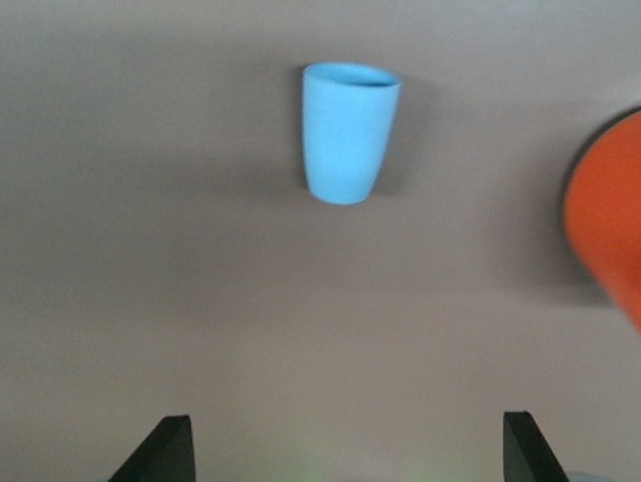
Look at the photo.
In the gripper's frame, the light-blue cup's up/down displacement from the approach line is 0.131 meters up.
The camera sees the light-blue cup at a depth of 0.401 meters.
